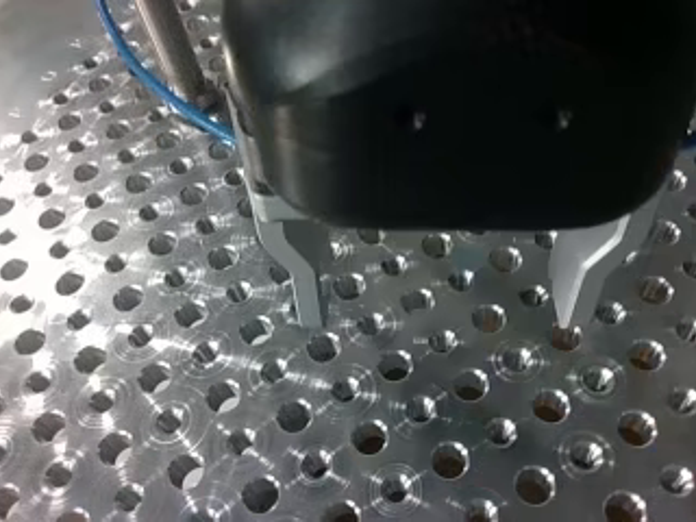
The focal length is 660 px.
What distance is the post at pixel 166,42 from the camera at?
That's 8.5 inches.

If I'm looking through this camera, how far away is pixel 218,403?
Its depth is about 6.9 inches.

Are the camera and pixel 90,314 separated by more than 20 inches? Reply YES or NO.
NO

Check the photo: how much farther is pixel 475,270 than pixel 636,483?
1.5 inches farther.

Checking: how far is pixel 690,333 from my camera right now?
Around 6.5 inches.

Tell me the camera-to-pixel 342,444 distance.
Approximately 6.3 inches.

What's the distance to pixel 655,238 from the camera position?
Depth: 7.2 inches.

